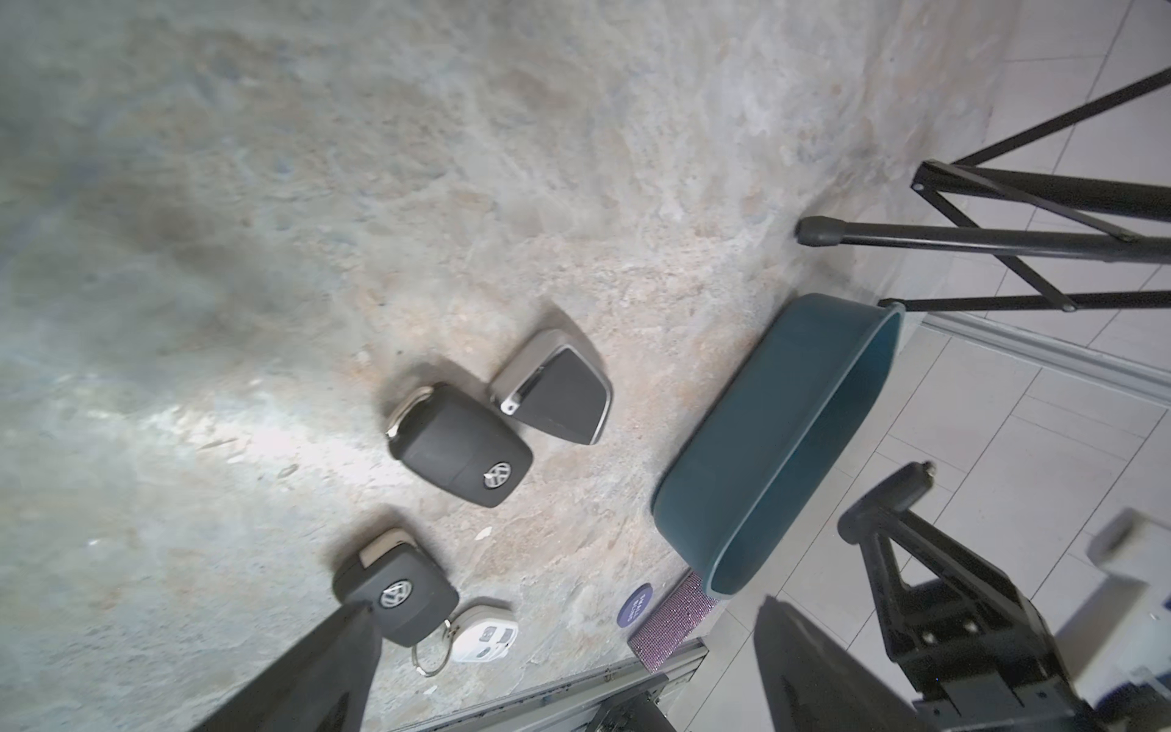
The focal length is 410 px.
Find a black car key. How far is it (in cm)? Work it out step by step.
Location: (449, 438)
Opposite edges: (433, 483), (483, 405)
Apparent size = √((483 - 433)² + (483 - 405)²) = 93 px
Physical size ≈ 3.3 cm
Distance from the camera = focal length · physical size / apparent size = 410 · 3.3 / 93 = 14.5 cm
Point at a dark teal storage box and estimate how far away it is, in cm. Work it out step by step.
Location: (762, 451)
Opposite edges: (685, 560), (865, 304)
Apparent size = √((865 - 685)² + (560 - 304)²) = 313 px
Physical size ≈ 20.9 cm
Distance from the camera = focal length · physical size / apparent size = 410 · 20.9 / 313 = 27.4 cm
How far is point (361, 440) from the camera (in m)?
0.14
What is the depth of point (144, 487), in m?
0.11
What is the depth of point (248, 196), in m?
0.10
